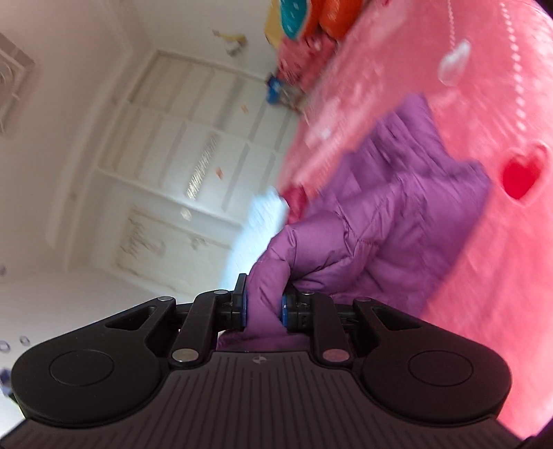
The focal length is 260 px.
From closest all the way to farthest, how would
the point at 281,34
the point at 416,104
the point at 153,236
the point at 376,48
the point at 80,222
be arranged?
the point at 416,104 < the point at 376,48 < the point at 281,34 < the point at 80,222 < the point at 153,236

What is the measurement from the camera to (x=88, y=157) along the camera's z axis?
2184mm

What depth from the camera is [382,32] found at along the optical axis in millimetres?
561

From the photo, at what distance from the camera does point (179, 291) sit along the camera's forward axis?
2.953 m

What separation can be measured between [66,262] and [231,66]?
9.605 feet

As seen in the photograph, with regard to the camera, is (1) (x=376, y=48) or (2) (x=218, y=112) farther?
(2) (x=218, y=112)

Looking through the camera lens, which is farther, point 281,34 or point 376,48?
point 281,34

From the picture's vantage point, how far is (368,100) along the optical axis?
551mm

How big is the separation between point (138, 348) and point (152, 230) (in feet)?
10.293

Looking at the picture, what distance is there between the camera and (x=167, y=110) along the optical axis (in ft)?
8.006

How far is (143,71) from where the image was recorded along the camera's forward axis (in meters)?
2.352

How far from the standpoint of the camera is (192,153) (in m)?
2.490

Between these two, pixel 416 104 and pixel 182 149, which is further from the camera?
pixel 182 149

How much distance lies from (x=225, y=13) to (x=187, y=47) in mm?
823

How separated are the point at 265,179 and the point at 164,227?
1352 mm

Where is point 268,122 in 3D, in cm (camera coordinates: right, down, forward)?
(3.3, -107.1, 258.1)

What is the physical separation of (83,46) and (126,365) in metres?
2.611

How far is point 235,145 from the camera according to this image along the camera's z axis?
254.2cm

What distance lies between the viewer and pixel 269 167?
258.8 centimetres

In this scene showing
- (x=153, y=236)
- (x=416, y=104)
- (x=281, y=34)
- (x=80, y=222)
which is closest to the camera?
(x=416, y=104)

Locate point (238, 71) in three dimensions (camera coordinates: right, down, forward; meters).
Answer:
(-0.305, -1.700, 2.500)

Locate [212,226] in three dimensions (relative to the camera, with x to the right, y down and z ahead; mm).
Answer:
(-626, 33, 2980)

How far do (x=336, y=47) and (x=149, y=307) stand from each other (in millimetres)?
1505
